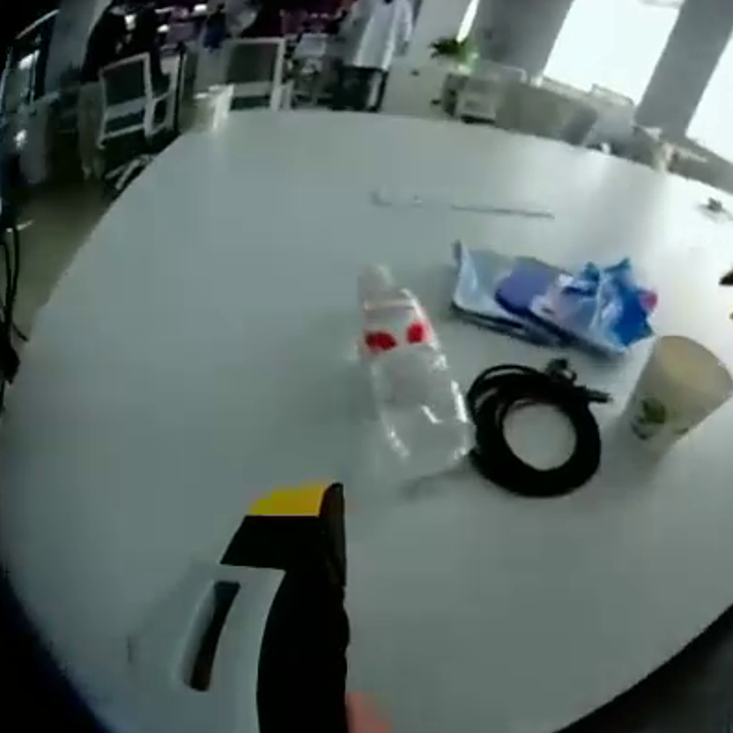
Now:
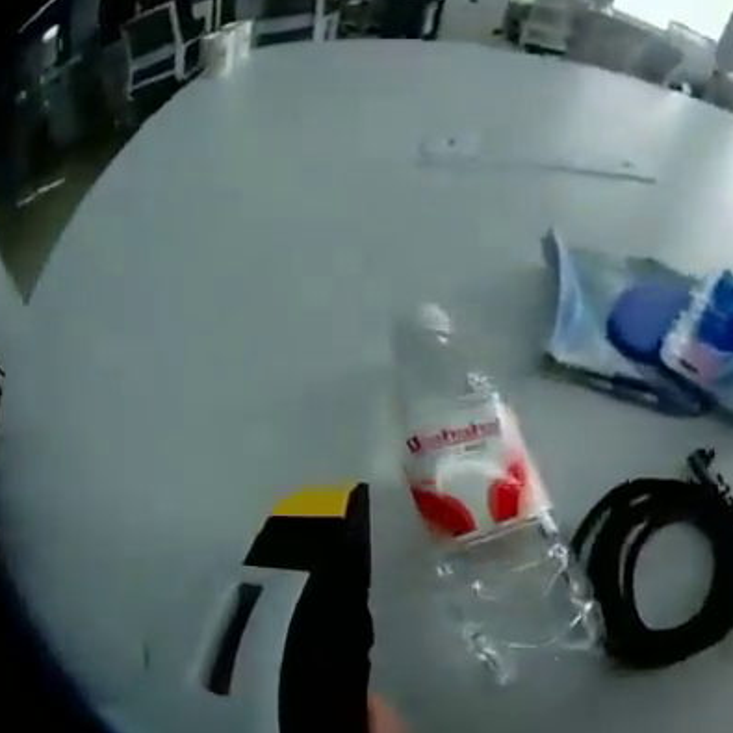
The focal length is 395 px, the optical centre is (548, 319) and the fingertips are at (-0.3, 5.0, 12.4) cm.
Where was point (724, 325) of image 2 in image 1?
[584, 293]
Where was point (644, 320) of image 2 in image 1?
[520, 288]
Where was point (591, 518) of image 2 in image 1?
[478, 388]
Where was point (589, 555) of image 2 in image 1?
[476, 410]
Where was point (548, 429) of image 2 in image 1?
[451, 344]
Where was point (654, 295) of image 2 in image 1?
[529, 275]
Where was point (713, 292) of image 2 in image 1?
[580, 275]
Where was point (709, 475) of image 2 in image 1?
[565, 374]
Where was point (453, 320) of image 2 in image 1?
[393, 276]
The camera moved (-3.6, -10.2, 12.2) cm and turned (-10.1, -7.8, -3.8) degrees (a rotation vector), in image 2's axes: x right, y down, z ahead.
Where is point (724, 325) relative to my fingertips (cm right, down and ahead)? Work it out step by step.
Same point in image 1: (584, 293)
Lens distortion: small
Without the rotation = (584, 293) rotated by (10.1, 7.8, 3.8) degrees = (645, 224)
Disparity in y = 224 − 325 = -101 px
Pixels from centre = 224 − 319 = -95 px
Depth = (focal length × move down − pixels from centre × move ahead) / disparity = (395 × (-10.2) − (-95) × 12.2) / (-101) = (-4029 − (-1159)) / (-101) = -2870 / (-101) = 28.4 cm
Right of the camera ≈ 13.6 cm
Down from the camera ≈ 0.4 cm
From the fingertips = (right, down, depth) − fingertips = (13.6, 0.4, 28.4) − (-0.3, 5.0, 12.4) = (13.9, -4.6, 16.0) cm
Between the fingers? no
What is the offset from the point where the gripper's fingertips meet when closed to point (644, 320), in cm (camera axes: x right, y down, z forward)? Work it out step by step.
Same point in image 1: (520, 288)
Lens distortion: small
Without the rotation = (520, 288) rotated by (10.1, 7.8, 3.8) degrees = (578, 216)
Disparity in y = 216 − 320 = -104 px
Pixels from centre = 216 − 319 = -103 px
Depth = (focal length × move down − pixels from centre × move ahead) / disparity = (395 × (-10.2) − (-103) × 12.2) / (-104) = (-4029 − (-1256.6)) / (-104) = -2772.4 / (-104) = 26.7 cm
Right of the camera ≈ 6.6 cm
Down from the camera ≈ 0.0 cm
From the fingertips = (right, down, depth) − fingertips = (6.6, 0.0, 26.7) − (-0.3, 5.0, 12.4) = (6.9, -5.0, 14.3) cm
Between the fingers? no
